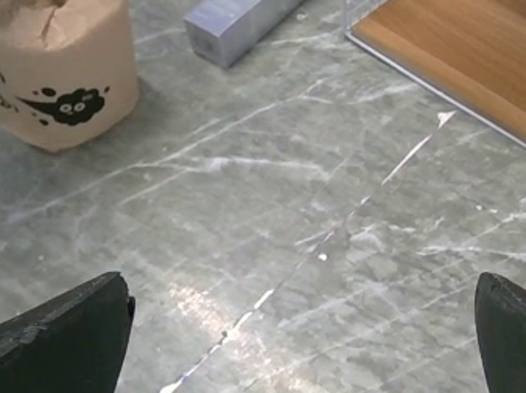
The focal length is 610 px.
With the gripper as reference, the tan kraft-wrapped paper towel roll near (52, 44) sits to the left.
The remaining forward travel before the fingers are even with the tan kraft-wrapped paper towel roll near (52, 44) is 0.269 metres.
